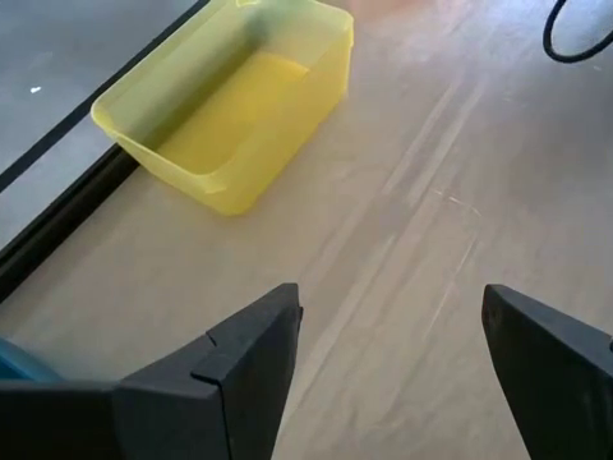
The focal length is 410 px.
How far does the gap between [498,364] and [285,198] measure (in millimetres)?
254

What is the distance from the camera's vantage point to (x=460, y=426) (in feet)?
0.774

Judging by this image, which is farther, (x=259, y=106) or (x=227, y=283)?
(x=259, y=106)

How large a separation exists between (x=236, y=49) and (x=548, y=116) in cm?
28.7

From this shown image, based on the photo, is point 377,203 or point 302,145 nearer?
point 377,203

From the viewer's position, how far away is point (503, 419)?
0.765 ft

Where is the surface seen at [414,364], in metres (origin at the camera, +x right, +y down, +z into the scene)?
(0.069, 0.086, 0.256)

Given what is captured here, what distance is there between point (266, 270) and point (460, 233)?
0.144 metres

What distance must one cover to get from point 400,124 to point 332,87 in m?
0.065

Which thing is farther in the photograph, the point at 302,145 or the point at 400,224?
the point at 302,145

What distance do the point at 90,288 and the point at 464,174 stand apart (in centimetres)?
29.7

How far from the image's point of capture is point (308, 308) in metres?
0.285

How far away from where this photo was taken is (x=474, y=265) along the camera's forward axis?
11.07 inches

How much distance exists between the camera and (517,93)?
0.350 meters

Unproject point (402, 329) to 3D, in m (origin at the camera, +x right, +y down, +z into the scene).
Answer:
(0.064, 0.065, 0.268)

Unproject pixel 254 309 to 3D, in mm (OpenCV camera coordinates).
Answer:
(-11, 17, 89)

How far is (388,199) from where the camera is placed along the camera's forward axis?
0.317 meters

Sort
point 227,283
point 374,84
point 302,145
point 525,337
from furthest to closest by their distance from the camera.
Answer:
point 374,84 > point 302,145 > point 227,283 > point 525,337

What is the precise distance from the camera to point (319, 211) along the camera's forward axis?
0.321 metres

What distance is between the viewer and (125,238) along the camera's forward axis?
0.335 metres

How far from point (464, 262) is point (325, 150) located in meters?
0.147

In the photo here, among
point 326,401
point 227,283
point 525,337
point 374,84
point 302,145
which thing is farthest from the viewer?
point 374,84

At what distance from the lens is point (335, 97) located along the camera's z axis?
361 mm
